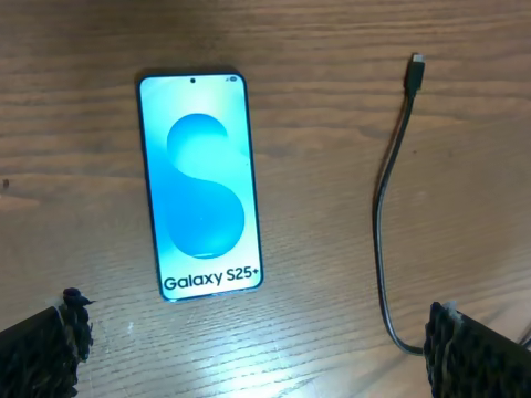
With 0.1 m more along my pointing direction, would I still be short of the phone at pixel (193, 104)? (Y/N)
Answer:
Y
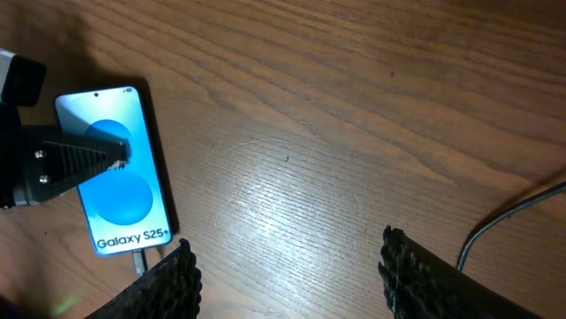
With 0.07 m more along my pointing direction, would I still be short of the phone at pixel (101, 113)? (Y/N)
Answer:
Y
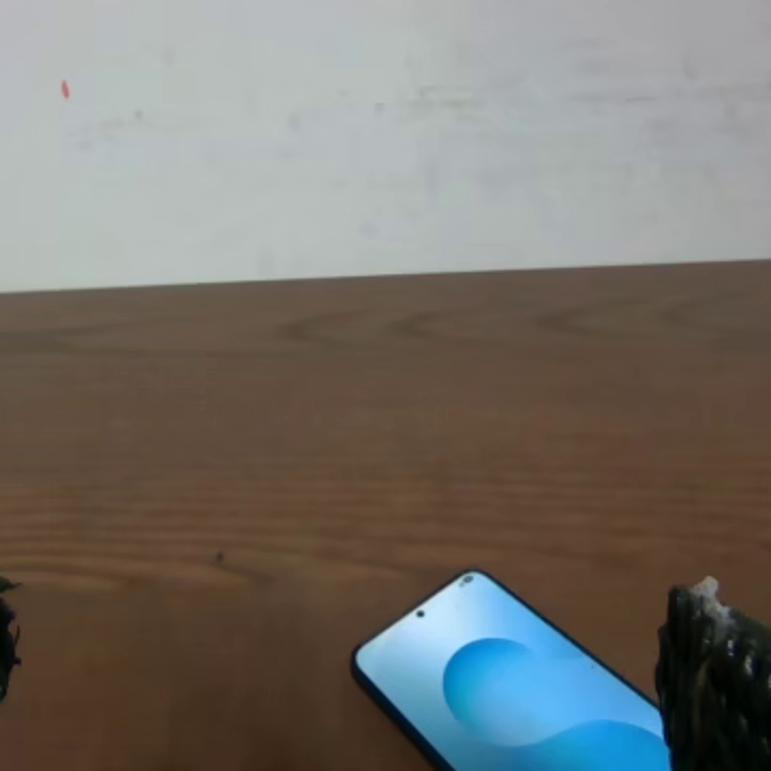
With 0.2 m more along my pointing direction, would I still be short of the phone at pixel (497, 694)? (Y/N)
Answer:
N
